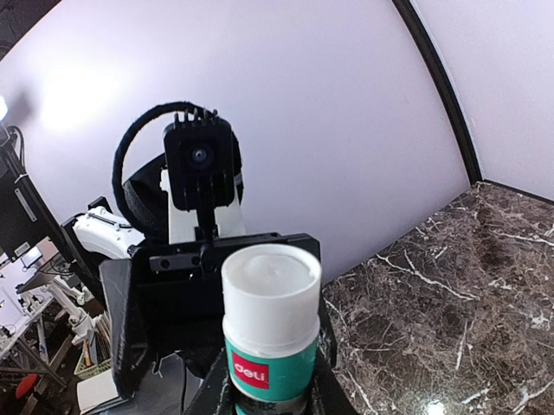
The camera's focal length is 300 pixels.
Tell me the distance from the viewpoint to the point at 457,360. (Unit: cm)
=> 32.2cm.
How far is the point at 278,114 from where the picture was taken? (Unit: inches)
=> 23.9in.
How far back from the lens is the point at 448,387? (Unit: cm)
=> 29.6cm.
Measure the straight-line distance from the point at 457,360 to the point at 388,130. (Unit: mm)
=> 509mm.
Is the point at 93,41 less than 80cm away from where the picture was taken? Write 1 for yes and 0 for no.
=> 1
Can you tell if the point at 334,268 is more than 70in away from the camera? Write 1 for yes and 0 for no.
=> 0
